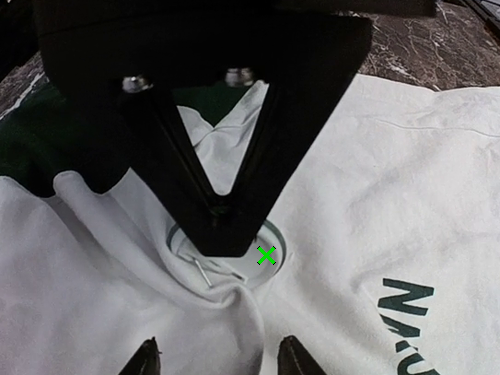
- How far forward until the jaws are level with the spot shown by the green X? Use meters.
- 0.026 m.
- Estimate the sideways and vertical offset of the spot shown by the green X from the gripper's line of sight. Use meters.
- 0.016 m right, then 0.020 m up.
